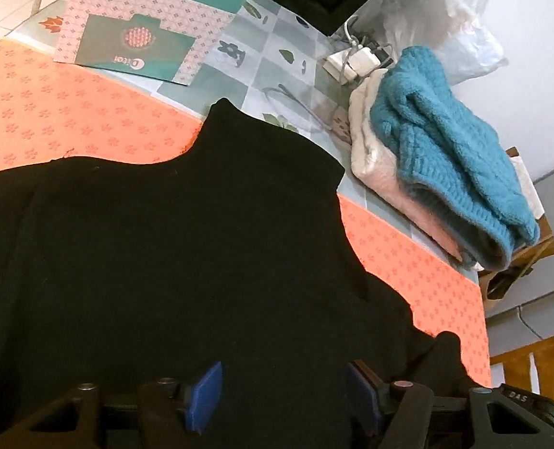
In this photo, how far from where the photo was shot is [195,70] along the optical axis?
0.367 m

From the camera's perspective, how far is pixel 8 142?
23.0 centimetres

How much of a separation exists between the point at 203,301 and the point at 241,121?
0.681ft

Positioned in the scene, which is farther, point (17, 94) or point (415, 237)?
point (415, 237)

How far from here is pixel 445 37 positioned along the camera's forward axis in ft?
1.874

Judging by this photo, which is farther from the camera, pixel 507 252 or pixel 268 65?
pixel 268 65

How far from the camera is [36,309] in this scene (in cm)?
18.3

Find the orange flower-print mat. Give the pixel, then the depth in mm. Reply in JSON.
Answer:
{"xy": [26, 114], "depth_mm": 251}

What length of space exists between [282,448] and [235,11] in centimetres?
39.0

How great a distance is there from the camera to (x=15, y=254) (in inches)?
7.46

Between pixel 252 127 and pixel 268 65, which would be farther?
pixel 268 65

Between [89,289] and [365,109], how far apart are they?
1.483 ft

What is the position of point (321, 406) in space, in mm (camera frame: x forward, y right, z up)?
(268, 36, -148)

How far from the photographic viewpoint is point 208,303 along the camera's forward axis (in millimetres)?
261

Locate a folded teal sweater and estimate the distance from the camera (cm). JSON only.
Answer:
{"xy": [449, 157], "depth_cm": 43.0}

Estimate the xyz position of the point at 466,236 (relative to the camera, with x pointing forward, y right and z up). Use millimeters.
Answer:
(489, 284, -10)

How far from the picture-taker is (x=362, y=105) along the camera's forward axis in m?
0.549

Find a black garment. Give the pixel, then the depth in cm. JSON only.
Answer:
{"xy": [170, 258], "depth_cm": 25.9}

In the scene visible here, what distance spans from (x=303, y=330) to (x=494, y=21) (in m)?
1.064

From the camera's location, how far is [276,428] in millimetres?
237

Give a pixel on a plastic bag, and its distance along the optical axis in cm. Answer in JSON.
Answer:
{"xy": [444, 18], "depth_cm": 57.4}
